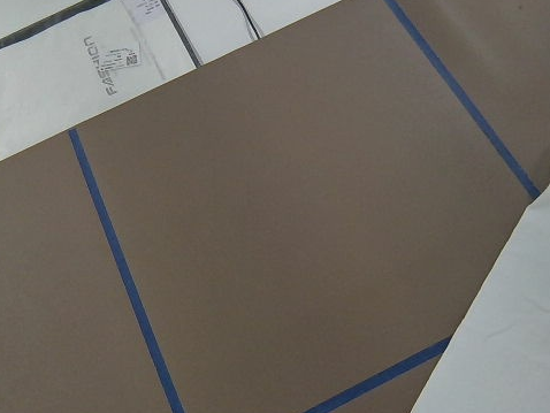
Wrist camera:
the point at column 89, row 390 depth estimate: 51 cm
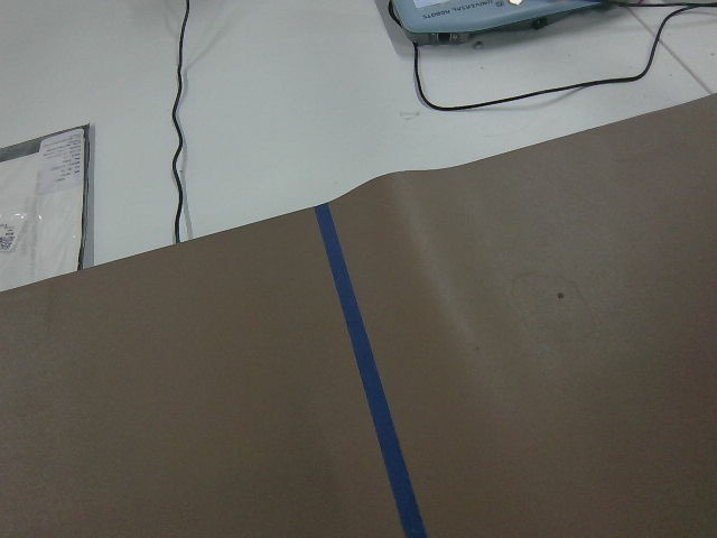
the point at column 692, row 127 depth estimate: 36 cm
